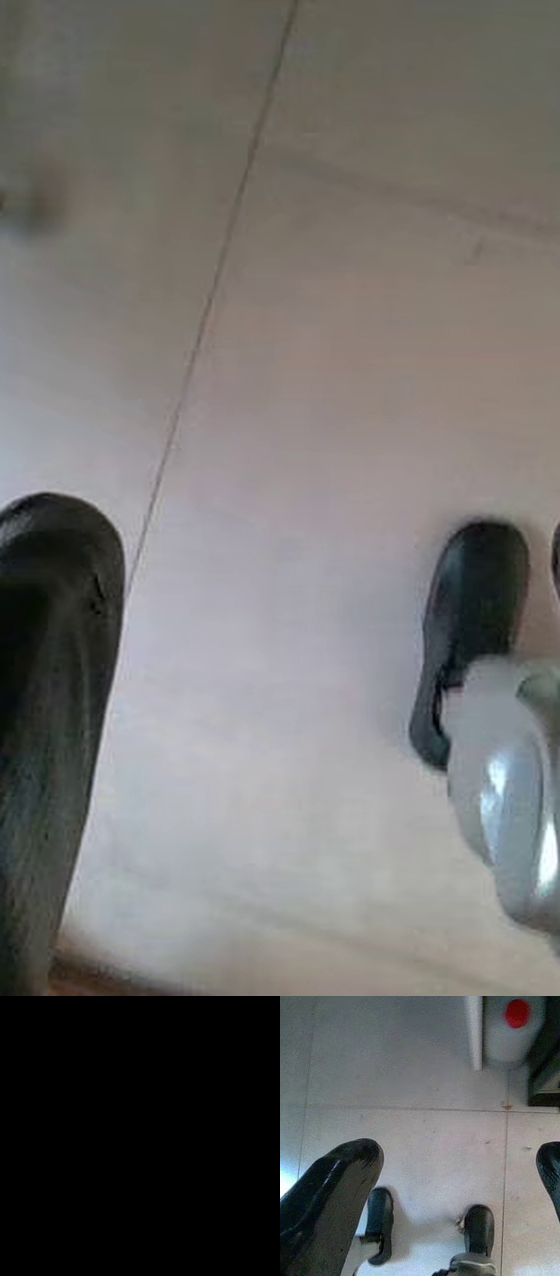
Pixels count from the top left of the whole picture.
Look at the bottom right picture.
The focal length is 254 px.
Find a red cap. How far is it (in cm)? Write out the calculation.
Position in the image: (515, 1017)
Endpoints: (517, 998), (517, 1028)
Apparent size = 1028 - 998 = 30 px
Physical size ≈ 5.2 cm
Distance = focal length · physical size / apparent size = 254 · 5.2 / 30 = 44.0 cm
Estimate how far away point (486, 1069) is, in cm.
67.6
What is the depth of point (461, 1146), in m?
0.681
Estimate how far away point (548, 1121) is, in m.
0.654
